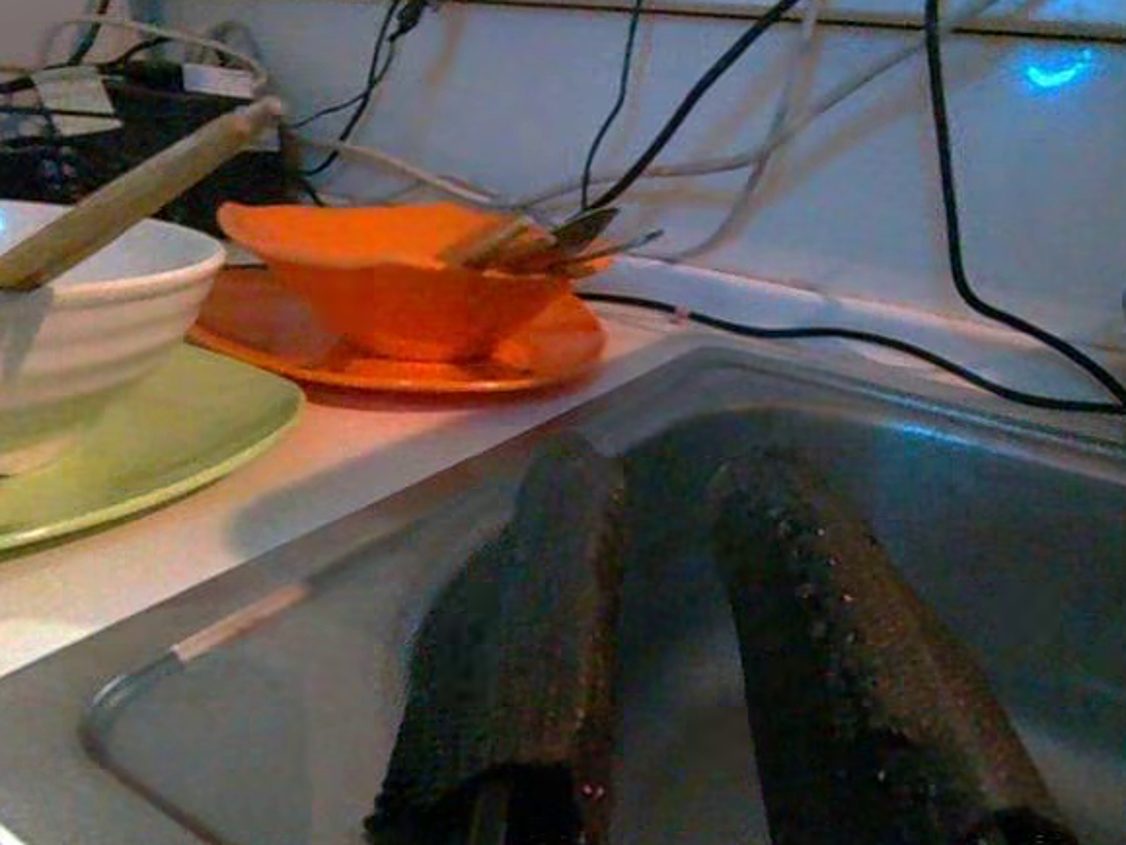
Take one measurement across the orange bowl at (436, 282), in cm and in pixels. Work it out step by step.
Physical size ≈ 12.7 cm
Opposite edges: (283, 282), (567, 282)
Size in pixels = 567 − 283 = 284 px
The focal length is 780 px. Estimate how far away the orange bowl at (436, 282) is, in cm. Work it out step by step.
Distance = focal length × physical size / size in pixels = 780 × 12.7 / 284 = 34.9 cm
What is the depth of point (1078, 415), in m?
0.437
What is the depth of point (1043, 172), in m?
0.428
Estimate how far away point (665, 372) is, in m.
0.433
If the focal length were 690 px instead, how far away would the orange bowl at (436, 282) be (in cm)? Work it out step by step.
Distance = focal length × physical size / size in pixels = 690 × 12.7 / 284 = 30.9 cm
